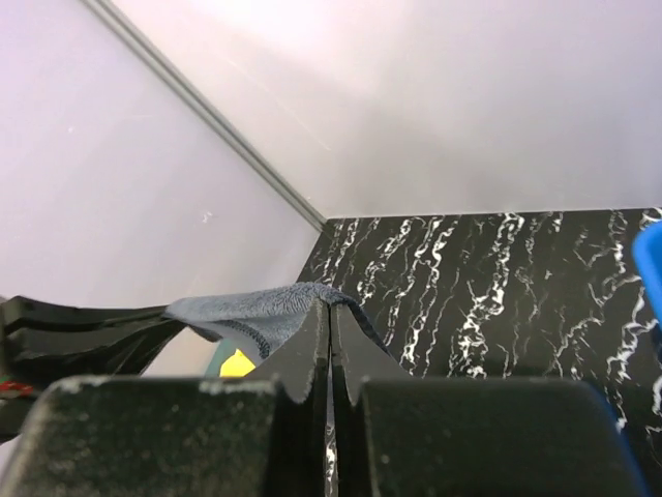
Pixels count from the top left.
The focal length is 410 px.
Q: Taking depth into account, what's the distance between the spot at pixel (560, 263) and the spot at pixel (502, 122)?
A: Roughly 9.8 inches.
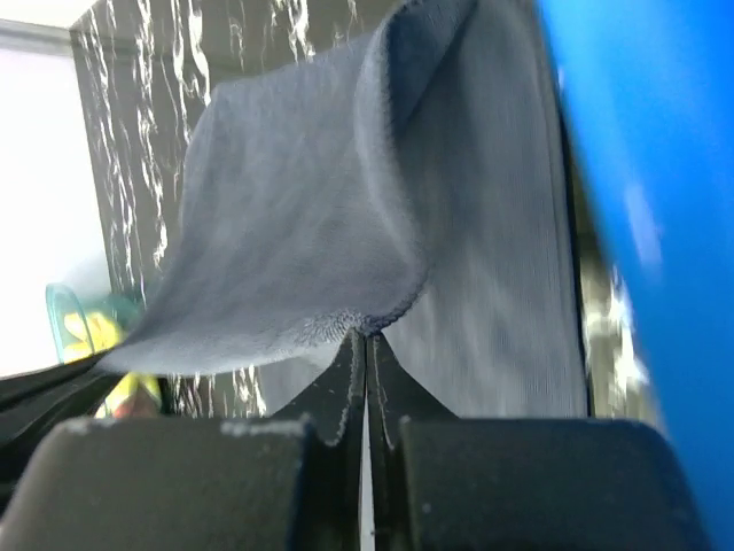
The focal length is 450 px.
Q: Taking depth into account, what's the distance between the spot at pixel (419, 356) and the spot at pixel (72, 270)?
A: Roughly 25.0 inches.
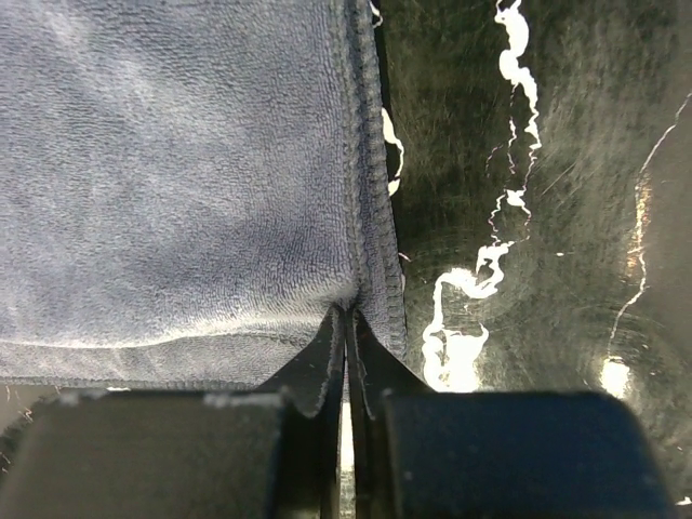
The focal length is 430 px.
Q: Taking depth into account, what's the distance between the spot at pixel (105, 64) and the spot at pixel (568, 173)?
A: Roughly 5.6 inches.
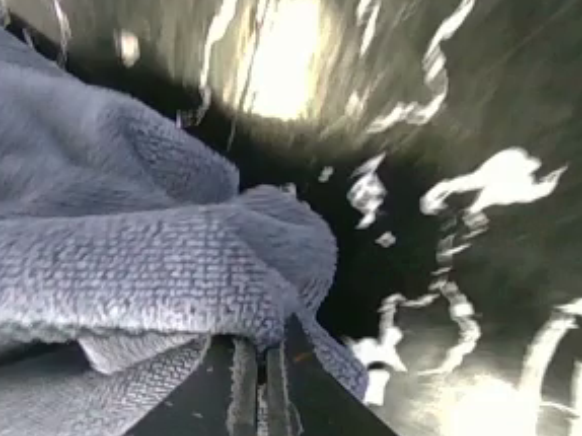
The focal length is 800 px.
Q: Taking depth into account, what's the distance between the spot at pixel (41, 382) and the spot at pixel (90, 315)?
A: Roughly 1.5 inches.
